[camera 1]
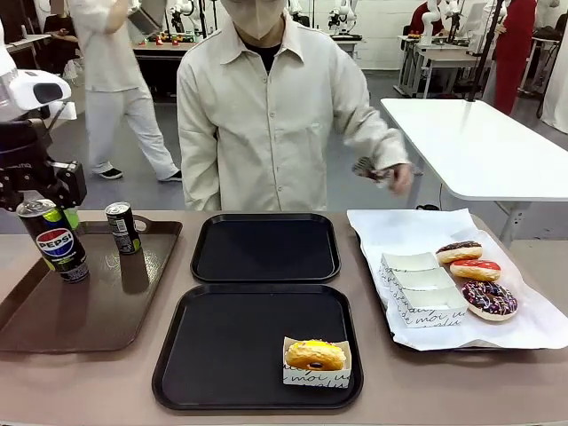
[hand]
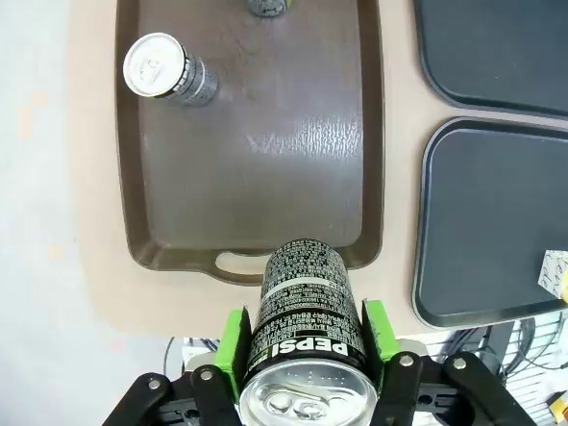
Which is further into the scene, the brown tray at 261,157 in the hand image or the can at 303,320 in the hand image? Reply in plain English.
Between the brown tray at 261,157 in the hand image and the can at 303,320 in the hand image, the one lying at greater depth is the brown tray.

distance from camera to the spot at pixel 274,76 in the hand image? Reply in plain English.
The distance between the lens and the spot at pixel 274,76 in the hand image is 35.1 centimetres.

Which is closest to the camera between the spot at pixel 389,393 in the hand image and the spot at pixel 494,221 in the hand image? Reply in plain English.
Comparing the spot at pixel 389,393 in the hand image with the spot at pixel 494,221 in the hand image, the nearer to the camera is the spot at pixel 389,393 in the hand image.

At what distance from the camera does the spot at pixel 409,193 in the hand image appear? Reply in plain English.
The spot at pixel 409,193 in the hand image is at a depth of 37.9 centimetres.

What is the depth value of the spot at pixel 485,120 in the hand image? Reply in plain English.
Seen from the camera, the spot at pixel 485,120 in the hand image lies at a depth of 35.3 centimetres.

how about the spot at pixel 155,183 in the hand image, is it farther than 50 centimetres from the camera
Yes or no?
No

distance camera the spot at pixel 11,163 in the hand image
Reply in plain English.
Seen from the camera, the spot at pixel 11,163 in the hand image lies at a depth of 38.5 centimetres.

